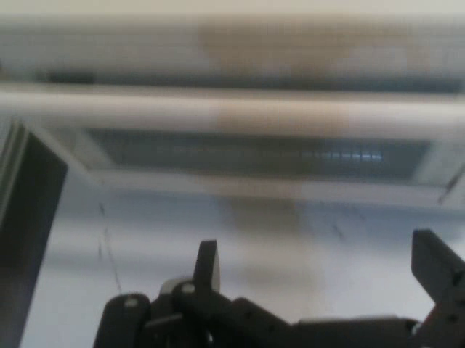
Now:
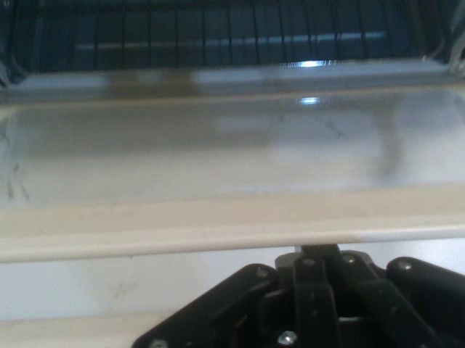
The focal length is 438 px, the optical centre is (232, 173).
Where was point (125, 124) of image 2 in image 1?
[181, 204]
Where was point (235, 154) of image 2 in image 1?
[256, 236]
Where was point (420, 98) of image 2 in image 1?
[409, 210]
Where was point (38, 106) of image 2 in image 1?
[124, 186]
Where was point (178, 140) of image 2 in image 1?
[216, 220]
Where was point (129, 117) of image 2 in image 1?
[184, 200]
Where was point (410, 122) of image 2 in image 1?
[398, 228]
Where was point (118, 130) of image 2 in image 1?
[175, 208]
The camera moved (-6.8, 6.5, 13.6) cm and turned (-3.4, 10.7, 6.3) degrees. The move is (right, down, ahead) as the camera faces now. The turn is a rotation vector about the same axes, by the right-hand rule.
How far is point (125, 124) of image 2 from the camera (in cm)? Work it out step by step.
Match in image 1: (181, 204)
Lens distortion: small
Corrected for the turn = (181, 204) rotated by (3.4, -10.7, -6.3) degrees = (98, 189)
Parallax in y = 189 - 124 = 65 px
Pixels from centre = 189 - 173 = 16 px
Depth = (focal length * move down - pixels from centre * move ahead) / parallax = (438 * 6.5 - 16 * 13.6) / 65 = (2847 - 217.6) / 65 = 2629.4 / 65 = 40.5 cm
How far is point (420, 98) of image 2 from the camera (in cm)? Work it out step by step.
Match in image 1: (409, 210)
Lens distortion: small
Corrected for the turn = (409, 210) rotated by (3.4, -10.7, -6.3) degrees = (321, 168)
Parallax in x = 321 - 420 = -99 px
Pixels from centre = 321 - 232 = 89 px
Depth = (focal length * move right - pixels from centre * move ahead) / parallax = (438 * (-6.8) - 89 * 13.6) / (-99) = (-2978.4 - 1210.4) / (-99) = -4188.8 / (-99) = 42.3 cm
